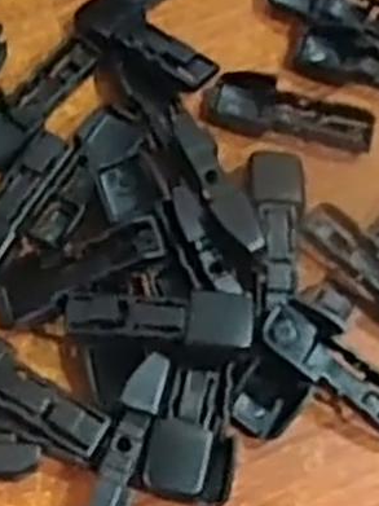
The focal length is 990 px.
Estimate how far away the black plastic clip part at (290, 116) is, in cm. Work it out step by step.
Endpoints: (204, 95), (375, 123)
Actual size: about 5.5 cm
Apparent size = sqrt((375 - 204)^2 + (123 - 95)^2) = 173 px
Distance = focal length * actual size / apparent size = 990 * 5.5 / 173 = 31.5 cm
